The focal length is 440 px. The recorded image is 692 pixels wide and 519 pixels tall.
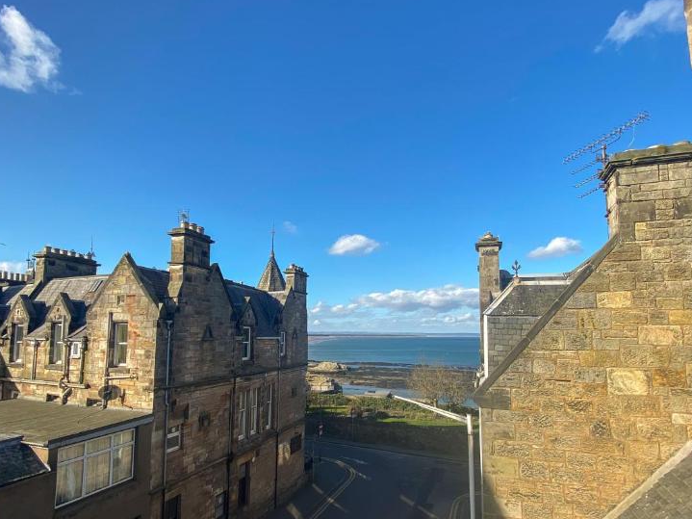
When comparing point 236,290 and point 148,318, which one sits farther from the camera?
point 236,290

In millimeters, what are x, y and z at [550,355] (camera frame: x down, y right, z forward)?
(1479, 3041, 6633)

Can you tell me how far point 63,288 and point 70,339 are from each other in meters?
5.01

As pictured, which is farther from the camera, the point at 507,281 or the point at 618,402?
the point at 507,281

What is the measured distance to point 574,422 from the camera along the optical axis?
6412mm

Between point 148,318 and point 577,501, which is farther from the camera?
point 148,318

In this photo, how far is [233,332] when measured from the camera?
17359 millimetres

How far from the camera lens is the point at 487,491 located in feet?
21.5

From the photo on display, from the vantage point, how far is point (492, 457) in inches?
259

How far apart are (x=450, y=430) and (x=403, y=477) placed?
6335 mm

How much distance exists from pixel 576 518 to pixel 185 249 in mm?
13200

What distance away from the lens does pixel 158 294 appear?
1457 centimetres

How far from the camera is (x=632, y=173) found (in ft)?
22.2

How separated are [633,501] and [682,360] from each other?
207cm

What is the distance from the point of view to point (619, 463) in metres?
6.23

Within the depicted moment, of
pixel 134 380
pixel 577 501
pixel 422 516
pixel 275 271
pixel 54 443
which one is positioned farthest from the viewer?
pixel 275 271

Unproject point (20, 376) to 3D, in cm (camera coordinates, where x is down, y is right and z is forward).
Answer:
(450, -1238, 1589)

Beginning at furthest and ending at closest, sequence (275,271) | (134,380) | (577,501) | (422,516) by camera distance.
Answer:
(275,271) → (422,516) → (134,380) → (577,501)

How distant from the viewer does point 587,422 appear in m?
6.37

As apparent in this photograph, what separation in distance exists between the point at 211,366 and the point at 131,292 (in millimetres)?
3871

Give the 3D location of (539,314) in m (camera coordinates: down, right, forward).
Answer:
(1.94, 6.49, 15.06)

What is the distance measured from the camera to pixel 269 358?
20051mm

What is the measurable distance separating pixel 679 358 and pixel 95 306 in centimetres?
1583
